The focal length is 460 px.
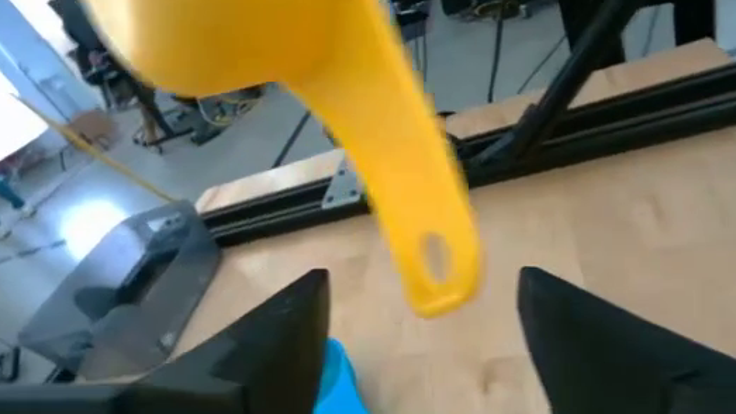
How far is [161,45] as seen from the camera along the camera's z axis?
91mm

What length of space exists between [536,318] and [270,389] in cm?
5.6

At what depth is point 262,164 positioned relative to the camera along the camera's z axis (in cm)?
309.3

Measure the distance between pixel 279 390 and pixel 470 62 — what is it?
10.216ft

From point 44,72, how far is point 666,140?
6047 millimetres

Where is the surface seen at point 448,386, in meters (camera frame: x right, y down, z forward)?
(0.054, 0.121, 0.304)

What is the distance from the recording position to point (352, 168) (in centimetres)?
55.9

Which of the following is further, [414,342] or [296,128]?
[296,128]

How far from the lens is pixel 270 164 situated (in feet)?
9.911

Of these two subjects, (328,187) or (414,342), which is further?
(328,187)

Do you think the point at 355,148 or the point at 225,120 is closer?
the point at 355,148

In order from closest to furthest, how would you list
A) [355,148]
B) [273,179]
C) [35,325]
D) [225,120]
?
[355,148] → [35,325] → [273,179] → [225,120]

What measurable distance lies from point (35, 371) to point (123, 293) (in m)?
2.344

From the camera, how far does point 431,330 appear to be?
0.348 metres

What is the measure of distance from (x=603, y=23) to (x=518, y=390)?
286mm

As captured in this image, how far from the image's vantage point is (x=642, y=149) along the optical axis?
40.2cm

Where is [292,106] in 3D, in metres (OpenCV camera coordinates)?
(-0.626, -0.831, 3.811)

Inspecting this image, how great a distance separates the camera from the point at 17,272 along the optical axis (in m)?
3.460

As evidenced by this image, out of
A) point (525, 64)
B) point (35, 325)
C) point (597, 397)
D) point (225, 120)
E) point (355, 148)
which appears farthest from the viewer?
point (225, 120)

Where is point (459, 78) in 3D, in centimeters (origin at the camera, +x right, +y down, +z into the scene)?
(57.1, -80.2, 284.0)

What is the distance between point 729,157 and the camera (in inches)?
13.88

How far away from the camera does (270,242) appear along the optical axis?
555mm

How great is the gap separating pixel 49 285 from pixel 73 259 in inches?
8.81
